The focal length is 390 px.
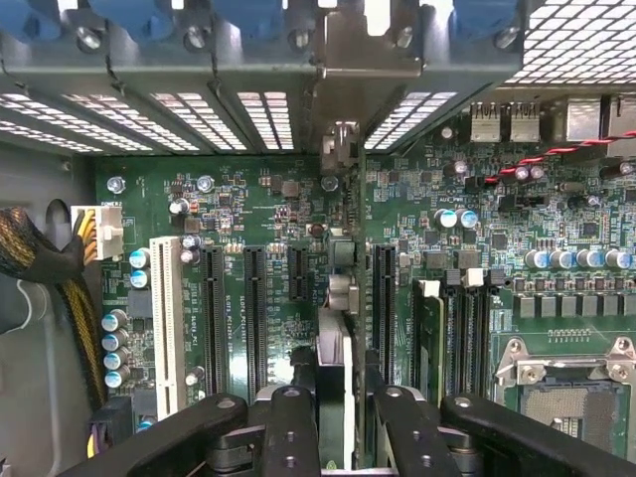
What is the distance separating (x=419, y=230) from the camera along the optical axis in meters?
0.189

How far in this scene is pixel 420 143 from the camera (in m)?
0.186

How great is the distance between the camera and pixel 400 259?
18.9 centimetres

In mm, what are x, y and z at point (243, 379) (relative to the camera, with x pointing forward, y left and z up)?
(191, 36, -66)

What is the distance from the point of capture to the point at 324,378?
123 millimetres

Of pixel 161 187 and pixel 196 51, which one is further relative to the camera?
pixel 161 187

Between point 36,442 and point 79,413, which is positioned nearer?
point 36,442

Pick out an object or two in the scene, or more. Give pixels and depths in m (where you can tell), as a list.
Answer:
- gpu (334, 328)
- motherboard (248, 210): 0.186 m
- empty CPU socket (571, 392): 0.196 m

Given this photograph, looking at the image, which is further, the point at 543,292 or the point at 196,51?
the point at 543,292

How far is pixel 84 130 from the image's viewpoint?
0.421ft

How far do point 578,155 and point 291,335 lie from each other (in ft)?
0.513

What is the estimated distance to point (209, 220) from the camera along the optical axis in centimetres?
18.5

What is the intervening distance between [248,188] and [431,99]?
10.7 centimetres

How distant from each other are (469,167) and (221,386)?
0.160 metres

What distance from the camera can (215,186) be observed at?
0.185 meters

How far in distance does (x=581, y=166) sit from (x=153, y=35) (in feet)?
0.647

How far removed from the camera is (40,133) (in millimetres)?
129

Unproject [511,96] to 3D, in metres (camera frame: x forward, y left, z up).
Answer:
(0.161, -0.081, 0.061)
